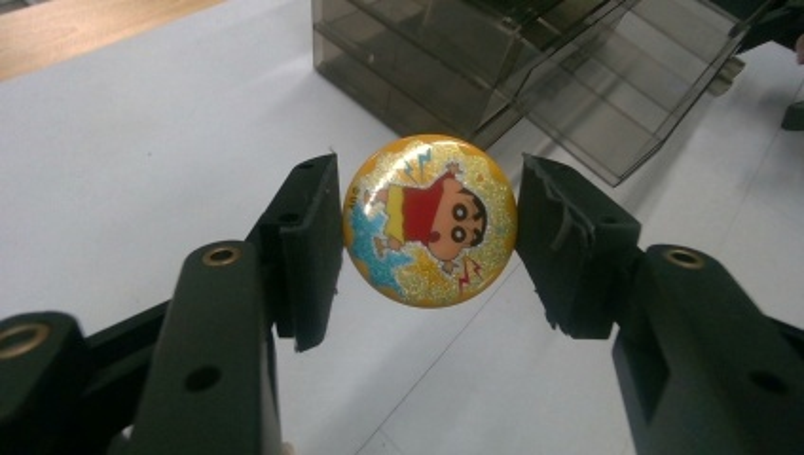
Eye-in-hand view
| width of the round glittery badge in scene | 3.9 cm. |
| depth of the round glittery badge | 9.1 cm. |
